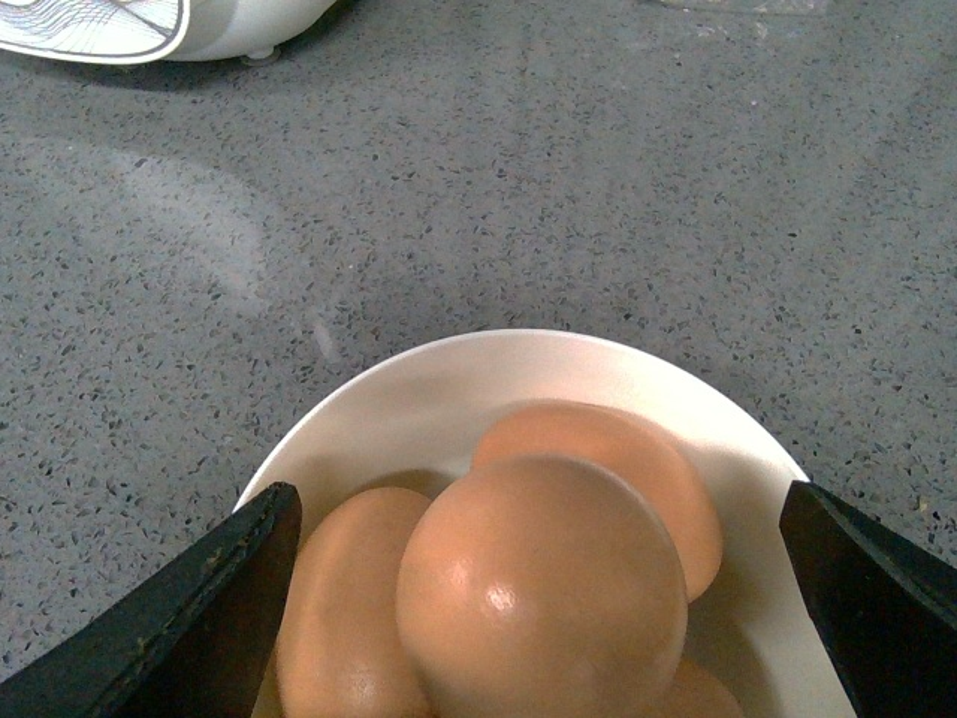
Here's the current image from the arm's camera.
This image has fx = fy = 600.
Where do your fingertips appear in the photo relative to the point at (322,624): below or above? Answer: In the photo, the fingertips are above the point at (322,624).
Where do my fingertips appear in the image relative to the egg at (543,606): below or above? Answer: In the image, the fingertips are above the egg at (543,606).
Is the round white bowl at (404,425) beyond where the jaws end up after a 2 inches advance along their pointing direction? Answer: no
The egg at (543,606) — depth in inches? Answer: It's roughly 2.9 inches from the lens.
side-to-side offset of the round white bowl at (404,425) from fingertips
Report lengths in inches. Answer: Looks like 1.0 inches to the left.
